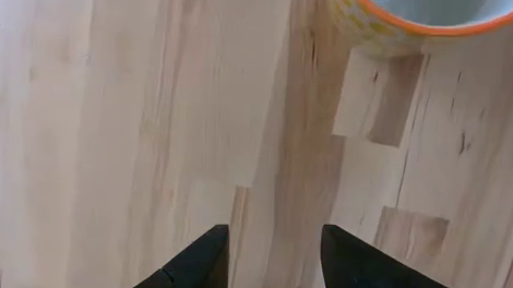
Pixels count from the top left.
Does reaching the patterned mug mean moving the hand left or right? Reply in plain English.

Easy: right.

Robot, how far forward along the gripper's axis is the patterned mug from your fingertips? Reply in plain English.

13.8 cm more.

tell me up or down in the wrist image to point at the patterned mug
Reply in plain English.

Shift up.

